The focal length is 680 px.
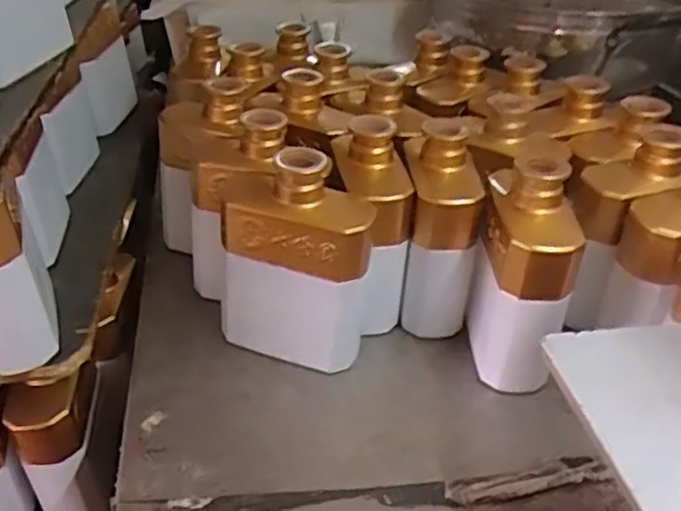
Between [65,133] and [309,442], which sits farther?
[65,133]

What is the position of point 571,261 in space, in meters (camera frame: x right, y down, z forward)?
(0.151, 0.004, 0.458)

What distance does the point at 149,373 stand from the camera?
1.751 feet

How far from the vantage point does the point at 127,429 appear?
1.582ft

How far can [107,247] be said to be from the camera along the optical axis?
2.256 feet

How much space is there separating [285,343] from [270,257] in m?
0.093

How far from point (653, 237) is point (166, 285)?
404 mm

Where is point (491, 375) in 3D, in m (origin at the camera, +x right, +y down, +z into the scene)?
(0.114, 0.091, 0.525)

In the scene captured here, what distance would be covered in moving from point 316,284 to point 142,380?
0.515 ft

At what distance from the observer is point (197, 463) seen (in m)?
0.457

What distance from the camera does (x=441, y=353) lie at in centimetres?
56.2

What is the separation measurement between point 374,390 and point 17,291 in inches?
10.63

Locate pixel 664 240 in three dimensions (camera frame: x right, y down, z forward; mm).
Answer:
(219, -10, 477)

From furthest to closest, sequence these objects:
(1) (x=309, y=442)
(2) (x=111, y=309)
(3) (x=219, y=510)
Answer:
(2) (x=111, y=309) > (1) (x=309, y=442) > (3) (x=219, y=510)

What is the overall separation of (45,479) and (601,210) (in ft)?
1.592

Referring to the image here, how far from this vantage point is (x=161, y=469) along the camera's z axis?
0.450 meters

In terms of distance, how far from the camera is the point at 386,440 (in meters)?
0.483

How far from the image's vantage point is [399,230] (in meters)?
0.520

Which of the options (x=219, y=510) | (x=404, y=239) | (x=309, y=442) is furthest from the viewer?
(x=404, y=239)

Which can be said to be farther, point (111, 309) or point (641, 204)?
point (111, 309)

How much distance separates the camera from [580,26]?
711 millimetres

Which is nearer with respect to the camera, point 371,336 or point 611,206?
point 611,206

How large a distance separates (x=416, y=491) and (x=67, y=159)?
76.7 cm
